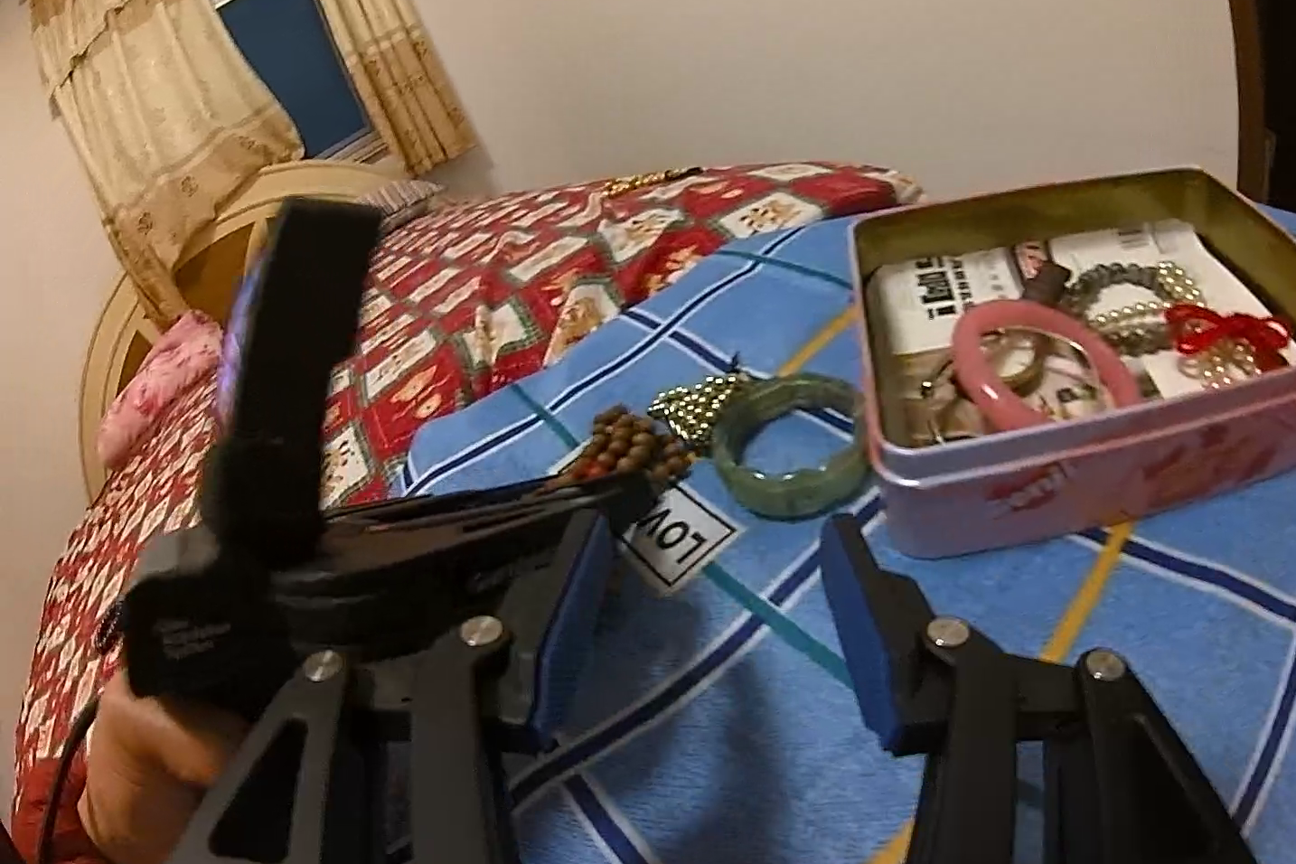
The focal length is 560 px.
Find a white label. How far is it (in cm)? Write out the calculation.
Location: (679, 539)
Endpoints: (642, 567), (709, 507)
Span in pixels = sqrt((709 - 642)**2 + (567 - 507)**2) = 90 px
Real span ~ 3.4 cm
Depth = focal length * real span / span in pixels = 560 * 3.4 / 90 = 21.2 cm
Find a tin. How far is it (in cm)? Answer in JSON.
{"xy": [1131, 466], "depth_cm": 12.1}
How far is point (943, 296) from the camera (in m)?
0.246
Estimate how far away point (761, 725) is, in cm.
13.1
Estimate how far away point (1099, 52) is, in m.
0.776
